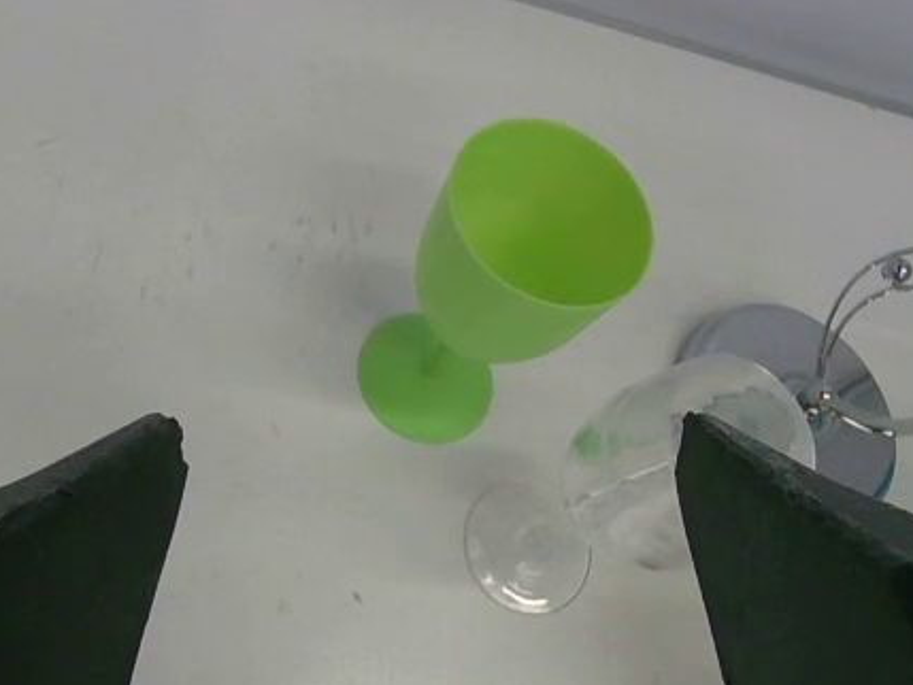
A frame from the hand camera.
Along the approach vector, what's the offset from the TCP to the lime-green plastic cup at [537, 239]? 18.7 cm.
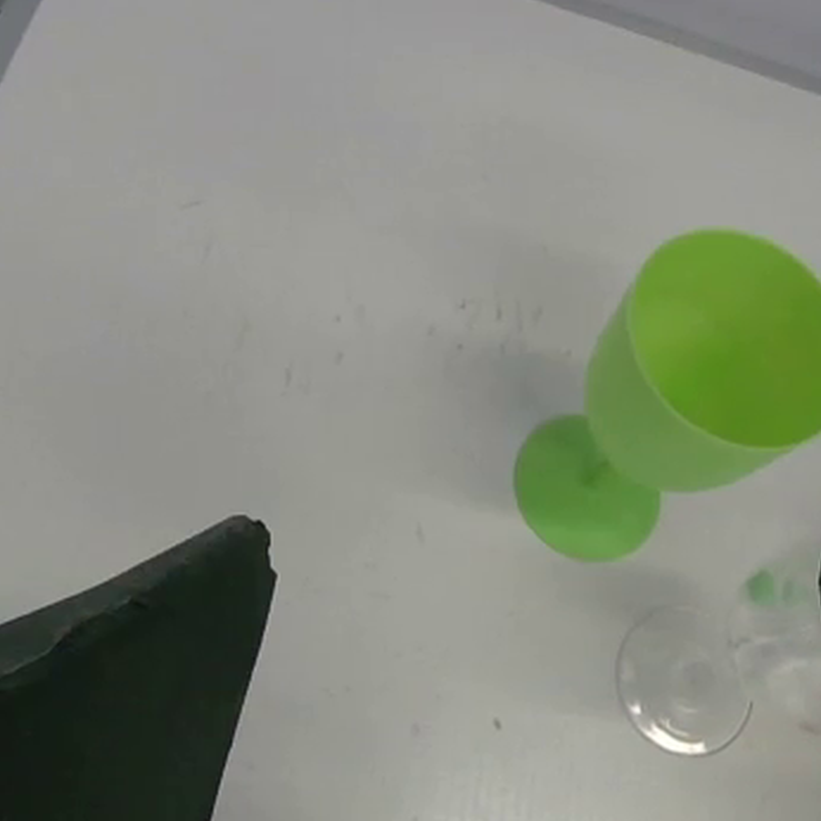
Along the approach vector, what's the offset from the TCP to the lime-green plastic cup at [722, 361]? 17.9 cm.
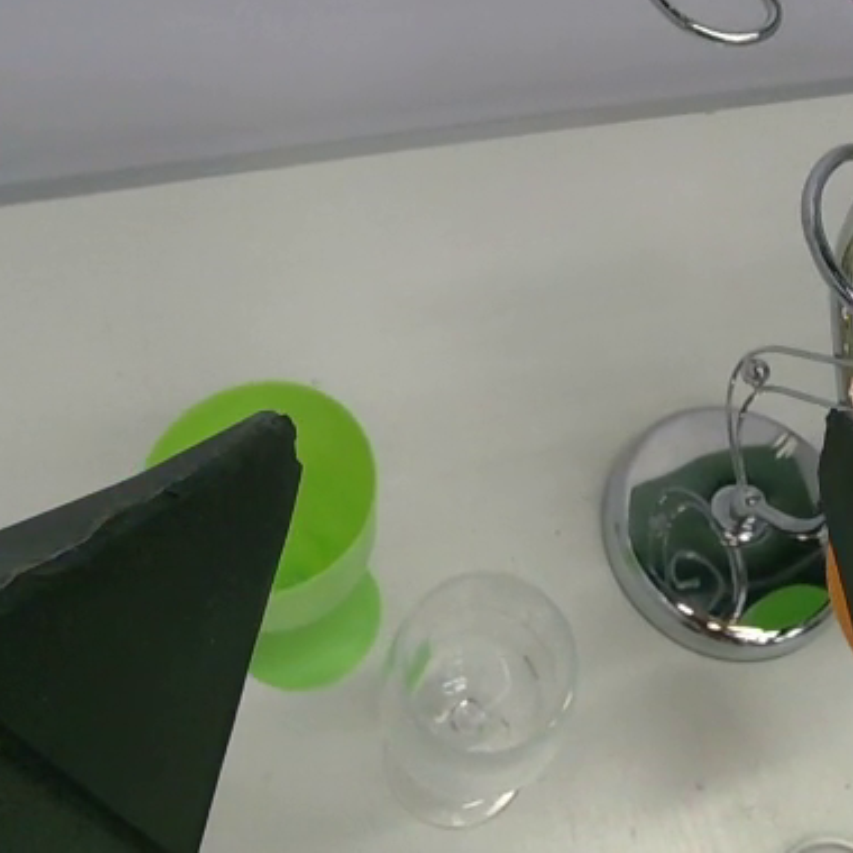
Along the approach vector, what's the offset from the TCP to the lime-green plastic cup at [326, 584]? 4.6 cm.
